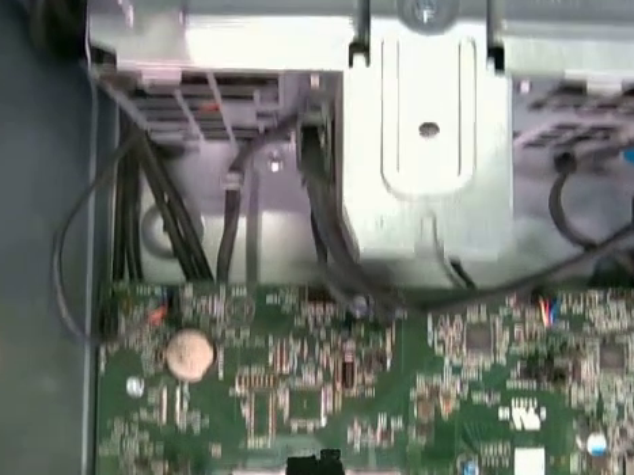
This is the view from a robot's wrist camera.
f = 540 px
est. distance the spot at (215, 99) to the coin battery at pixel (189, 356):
104 mm.
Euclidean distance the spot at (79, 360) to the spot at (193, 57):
130 mm.
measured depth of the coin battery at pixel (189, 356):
219 mm.
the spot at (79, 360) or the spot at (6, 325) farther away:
The spot at (79, 360).
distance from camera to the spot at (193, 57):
153 mm.
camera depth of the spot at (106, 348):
224 mm.
